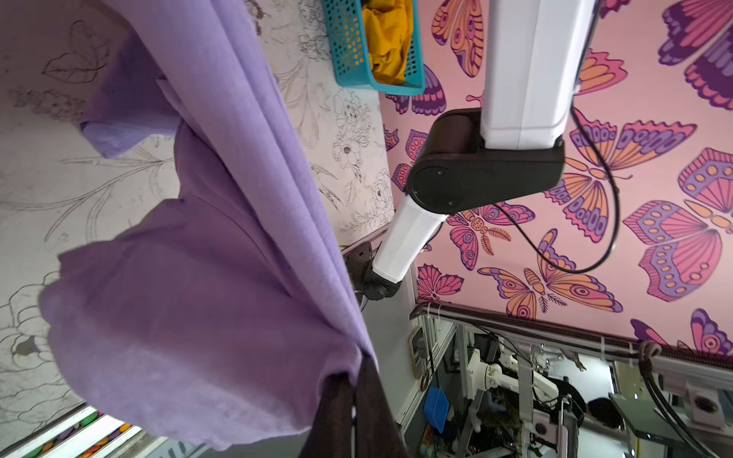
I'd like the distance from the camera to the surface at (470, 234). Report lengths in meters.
0.669 meters
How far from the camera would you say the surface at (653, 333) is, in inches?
19.7 inches
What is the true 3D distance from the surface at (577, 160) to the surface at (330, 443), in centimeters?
65.3 centimeters
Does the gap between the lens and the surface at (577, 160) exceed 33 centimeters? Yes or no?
Yes
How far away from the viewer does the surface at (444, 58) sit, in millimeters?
608 millimeters
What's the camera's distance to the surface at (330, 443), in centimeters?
5.8 centimeters
